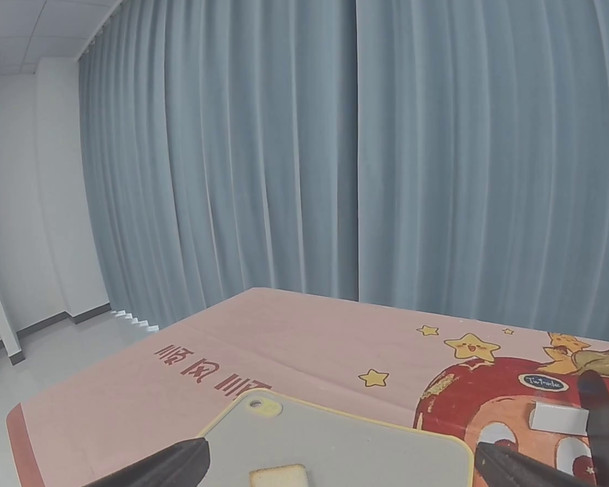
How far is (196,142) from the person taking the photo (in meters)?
1.530

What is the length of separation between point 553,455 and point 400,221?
2.920 ft

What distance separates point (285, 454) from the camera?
0.212m

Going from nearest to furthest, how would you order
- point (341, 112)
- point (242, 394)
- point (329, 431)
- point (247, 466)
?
point (247, 466) → point (329, 431) → point (242, 394) → point (341, 112)

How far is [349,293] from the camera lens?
111.8 cm

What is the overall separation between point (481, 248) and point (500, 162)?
0.285 meters

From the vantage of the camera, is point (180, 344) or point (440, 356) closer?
point (440, 356)

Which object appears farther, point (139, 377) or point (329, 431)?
point (139, 377)

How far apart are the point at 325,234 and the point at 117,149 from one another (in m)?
1.945

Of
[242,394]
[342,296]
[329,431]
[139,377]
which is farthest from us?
[342,296]

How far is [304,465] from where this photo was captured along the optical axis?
198 millimetres

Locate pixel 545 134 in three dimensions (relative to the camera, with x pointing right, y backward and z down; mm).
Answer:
(704, -674, -373)

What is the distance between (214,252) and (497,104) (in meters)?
1.455

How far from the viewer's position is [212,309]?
0.601 meters

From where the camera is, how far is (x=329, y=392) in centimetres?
29.8

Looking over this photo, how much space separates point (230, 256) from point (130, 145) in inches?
48.84

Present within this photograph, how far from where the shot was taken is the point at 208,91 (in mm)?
1412

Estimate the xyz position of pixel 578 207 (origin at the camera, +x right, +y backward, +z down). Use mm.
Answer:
(812, -639, -157)

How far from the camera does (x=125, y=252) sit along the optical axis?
2.314 metres

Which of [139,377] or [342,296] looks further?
[342,296]

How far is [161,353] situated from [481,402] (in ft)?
1.544

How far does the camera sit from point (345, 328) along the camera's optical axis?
0.460 metres

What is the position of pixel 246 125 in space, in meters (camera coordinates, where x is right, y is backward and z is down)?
(-0.277, -1.343, -0.563)
